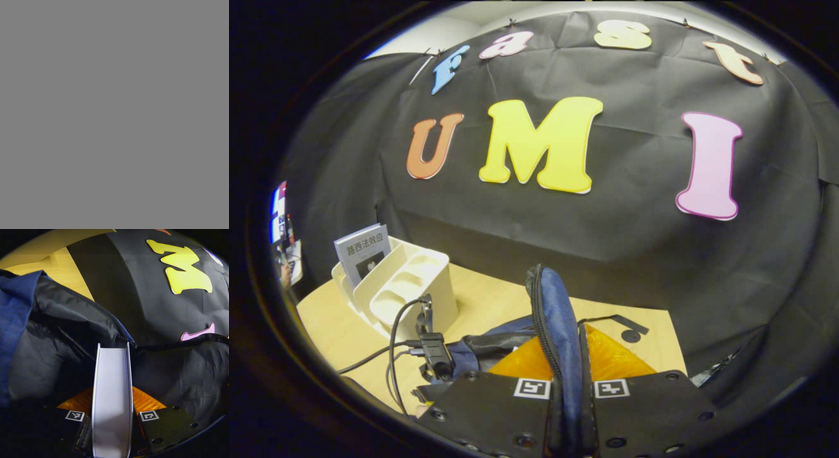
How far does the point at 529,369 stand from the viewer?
0.085 meters

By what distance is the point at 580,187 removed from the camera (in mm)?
491

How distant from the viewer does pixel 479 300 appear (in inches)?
21.74

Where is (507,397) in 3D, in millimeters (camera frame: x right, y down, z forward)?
(-15, 73, 55)

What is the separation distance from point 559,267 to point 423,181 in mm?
659

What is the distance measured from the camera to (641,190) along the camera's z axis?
41.9cm

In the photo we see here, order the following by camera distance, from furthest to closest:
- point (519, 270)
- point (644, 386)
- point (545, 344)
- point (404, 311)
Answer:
point (519, 270), point (404, 311), point (545, 344), point (644, 386)

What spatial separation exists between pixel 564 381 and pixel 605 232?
440 millimetres

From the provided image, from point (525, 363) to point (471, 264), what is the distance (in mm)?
657

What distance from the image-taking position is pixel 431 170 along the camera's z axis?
722mm

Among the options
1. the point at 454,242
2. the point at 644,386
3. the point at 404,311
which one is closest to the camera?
the point at 644,386

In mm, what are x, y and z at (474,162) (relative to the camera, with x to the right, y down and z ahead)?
(-195, -242, 622)

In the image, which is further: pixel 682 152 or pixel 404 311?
pixel 682 152

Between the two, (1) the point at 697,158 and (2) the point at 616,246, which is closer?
(1) the point at 697,158

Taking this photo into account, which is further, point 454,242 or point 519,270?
point 454,242

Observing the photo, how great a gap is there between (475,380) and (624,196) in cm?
47.1

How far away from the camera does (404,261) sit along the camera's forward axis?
0.468 metres

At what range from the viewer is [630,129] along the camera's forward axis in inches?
16.08

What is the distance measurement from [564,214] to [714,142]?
1.400 ft

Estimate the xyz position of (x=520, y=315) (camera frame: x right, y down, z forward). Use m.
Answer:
(-0.042, 0.250, 0.502)

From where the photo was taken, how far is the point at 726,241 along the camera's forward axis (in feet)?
1.116

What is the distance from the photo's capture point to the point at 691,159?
34.2cm

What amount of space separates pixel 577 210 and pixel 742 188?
0.420 m
